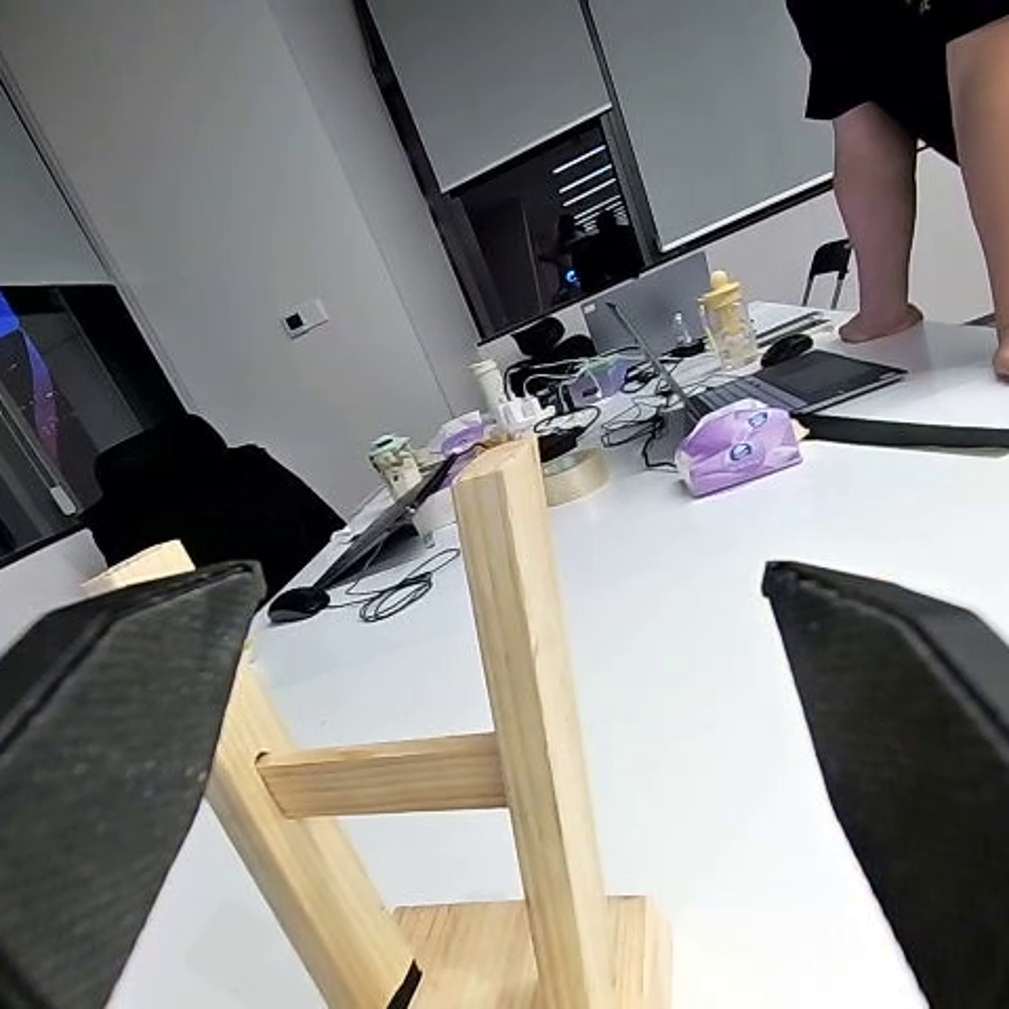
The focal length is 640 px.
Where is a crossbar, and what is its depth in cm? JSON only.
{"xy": [377, 772], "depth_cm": 20.4}
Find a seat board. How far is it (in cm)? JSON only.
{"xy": [507, 951], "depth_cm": 26.7}
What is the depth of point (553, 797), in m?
0.181
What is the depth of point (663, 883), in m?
0.300
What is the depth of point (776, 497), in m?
0.641
